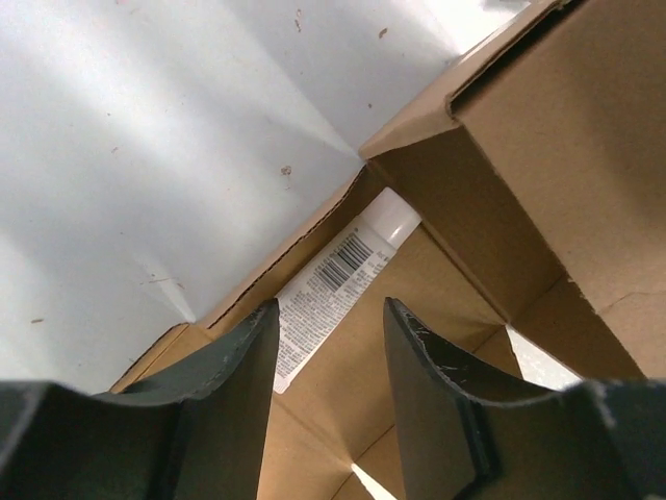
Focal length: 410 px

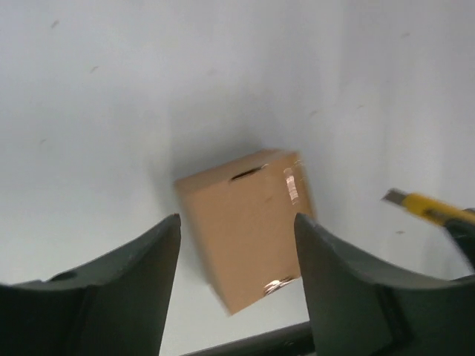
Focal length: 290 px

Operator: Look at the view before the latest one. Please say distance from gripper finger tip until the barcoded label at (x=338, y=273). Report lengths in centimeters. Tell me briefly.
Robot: Around 1.4 cm, I'd say.
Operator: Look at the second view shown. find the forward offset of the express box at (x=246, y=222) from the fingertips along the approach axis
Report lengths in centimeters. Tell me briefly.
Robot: Roughly 4.3 cm ahead of the tips.
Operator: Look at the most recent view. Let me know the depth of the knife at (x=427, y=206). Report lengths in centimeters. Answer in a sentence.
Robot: It's about 23.9 cm away.
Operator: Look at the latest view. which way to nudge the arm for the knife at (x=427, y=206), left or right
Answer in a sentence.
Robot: For the knife at (x=427, y=206), it's right.
